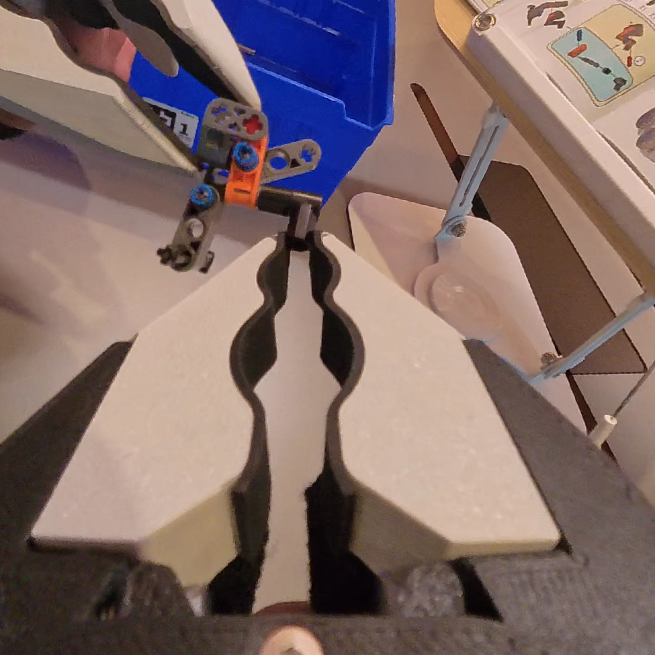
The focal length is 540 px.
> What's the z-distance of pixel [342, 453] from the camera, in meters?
0.076 meters
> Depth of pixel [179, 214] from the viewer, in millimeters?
372 millimeters
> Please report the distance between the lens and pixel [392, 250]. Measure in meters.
0.436 meters
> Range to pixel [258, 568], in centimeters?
27.2 centimeters
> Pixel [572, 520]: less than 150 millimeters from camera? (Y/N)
Y
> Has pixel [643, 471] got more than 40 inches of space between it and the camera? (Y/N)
N
